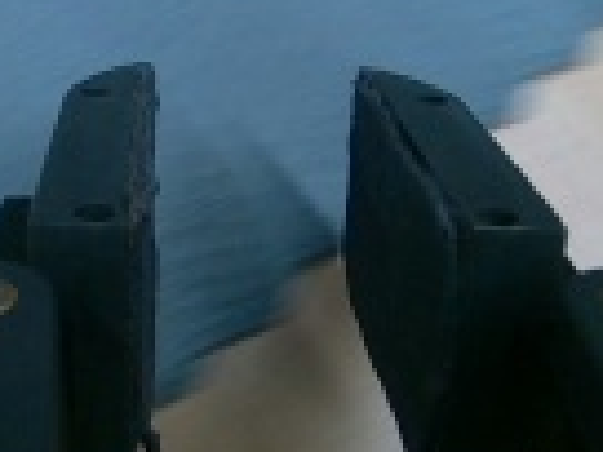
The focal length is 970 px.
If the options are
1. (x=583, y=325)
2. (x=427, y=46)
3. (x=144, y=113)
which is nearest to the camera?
(x=583, y=325)

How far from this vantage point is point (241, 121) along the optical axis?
12.0 centimetres

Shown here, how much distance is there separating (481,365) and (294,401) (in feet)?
0.129

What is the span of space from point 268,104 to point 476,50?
0.029 metres

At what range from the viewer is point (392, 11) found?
12.9 centimetres

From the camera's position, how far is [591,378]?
65mm

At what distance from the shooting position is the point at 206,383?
0.111 metres

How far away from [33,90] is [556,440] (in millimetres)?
75

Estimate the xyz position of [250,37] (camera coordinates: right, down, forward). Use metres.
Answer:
(-0.007, -0.025, 0.125)

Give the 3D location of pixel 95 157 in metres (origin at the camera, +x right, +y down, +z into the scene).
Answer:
(-0.018, -0.006, 0.081)

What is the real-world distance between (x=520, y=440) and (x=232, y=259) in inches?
1.81

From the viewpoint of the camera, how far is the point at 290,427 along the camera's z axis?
4.35 inches

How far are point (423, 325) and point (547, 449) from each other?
1.2cm

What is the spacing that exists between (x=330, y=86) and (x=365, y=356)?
0.114ft

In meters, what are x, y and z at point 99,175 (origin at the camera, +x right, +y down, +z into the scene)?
(-0.017, -0.004, 0.078)

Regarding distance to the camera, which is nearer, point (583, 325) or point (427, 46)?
point (583, 325)

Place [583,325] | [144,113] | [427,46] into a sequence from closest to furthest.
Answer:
[583,325], [144,113], [427,46]

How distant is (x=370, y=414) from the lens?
112mm

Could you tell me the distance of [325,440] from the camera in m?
0.111

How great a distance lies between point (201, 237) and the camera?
11.5 cm

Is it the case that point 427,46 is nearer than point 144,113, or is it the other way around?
point 144,113

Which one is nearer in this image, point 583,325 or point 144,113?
point 583,325

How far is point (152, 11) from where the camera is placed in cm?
12.3
